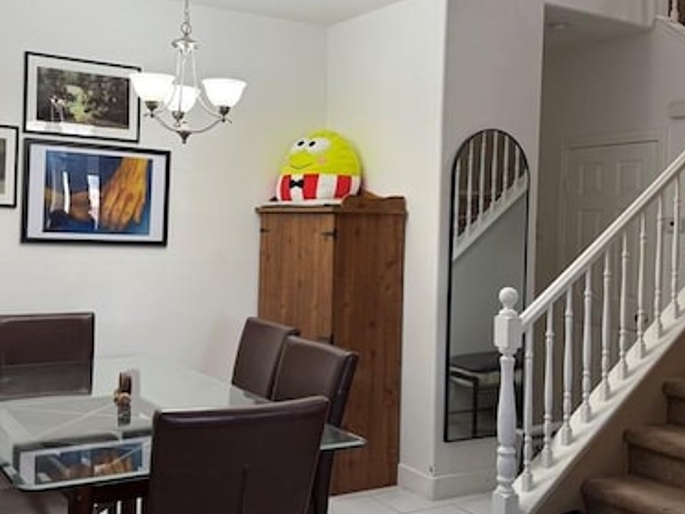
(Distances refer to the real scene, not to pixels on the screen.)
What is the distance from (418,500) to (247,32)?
2855 millimetres

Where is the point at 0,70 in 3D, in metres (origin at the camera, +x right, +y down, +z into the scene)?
(-1.77, -0.96, 4.10)

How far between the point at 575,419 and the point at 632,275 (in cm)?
211

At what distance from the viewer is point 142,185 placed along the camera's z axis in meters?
4.52

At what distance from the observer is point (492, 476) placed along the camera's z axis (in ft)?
15.3

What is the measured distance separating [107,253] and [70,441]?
2077mm

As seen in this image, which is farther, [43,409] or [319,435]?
[43,409]

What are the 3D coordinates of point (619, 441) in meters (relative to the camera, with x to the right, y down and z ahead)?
(1.16, 0.77, 3.55)

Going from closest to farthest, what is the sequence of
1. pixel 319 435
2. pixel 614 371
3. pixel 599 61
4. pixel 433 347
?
pixel 319 435 < pixel 614 371 < pixel 433 347 < pixel 599 61

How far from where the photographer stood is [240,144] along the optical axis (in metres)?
4.85

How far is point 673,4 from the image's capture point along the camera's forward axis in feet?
17.9

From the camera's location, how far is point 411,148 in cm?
455

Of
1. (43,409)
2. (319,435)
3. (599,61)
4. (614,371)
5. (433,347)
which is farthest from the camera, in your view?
(599,61)

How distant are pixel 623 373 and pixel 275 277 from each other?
2.00 m

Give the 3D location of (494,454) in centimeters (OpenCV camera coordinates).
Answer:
(84, 110, 468)

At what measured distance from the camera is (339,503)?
4.30m

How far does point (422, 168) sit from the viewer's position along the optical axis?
4488 mm

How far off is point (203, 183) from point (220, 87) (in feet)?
4.90

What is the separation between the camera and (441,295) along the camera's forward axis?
4431 mm

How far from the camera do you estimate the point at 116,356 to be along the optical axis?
14.3ft

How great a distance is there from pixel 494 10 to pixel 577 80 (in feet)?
5.44

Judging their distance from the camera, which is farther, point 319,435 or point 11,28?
point 11,28

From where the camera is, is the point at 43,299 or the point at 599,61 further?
the point at 599,61
